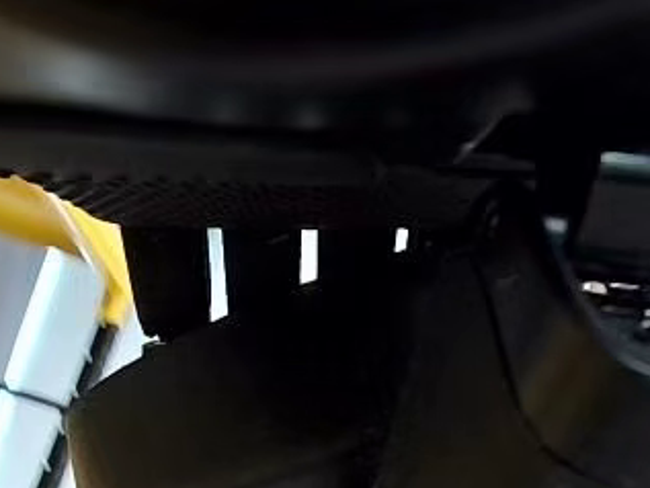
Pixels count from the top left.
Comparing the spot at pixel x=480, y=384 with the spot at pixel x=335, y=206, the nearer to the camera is the spot at pixel x=480, y=384.
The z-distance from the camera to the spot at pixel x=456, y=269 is 3 inches.
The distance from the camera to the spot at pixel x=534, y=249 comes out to 2 inches.
